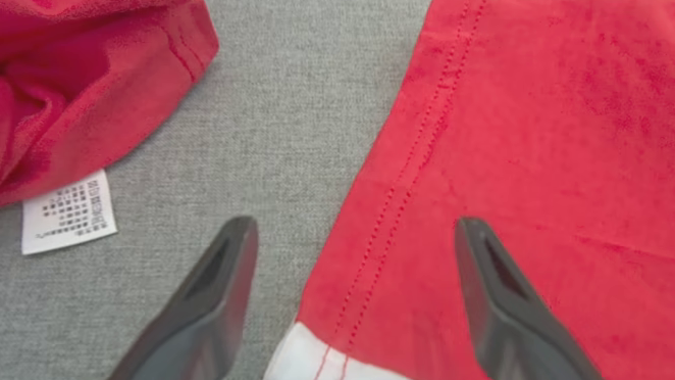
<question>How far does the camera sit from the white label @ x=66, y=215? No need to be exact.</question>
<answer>6 in</answer>
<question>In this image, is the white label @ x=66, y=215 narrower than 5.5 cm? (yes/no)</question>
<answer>yes</answer>
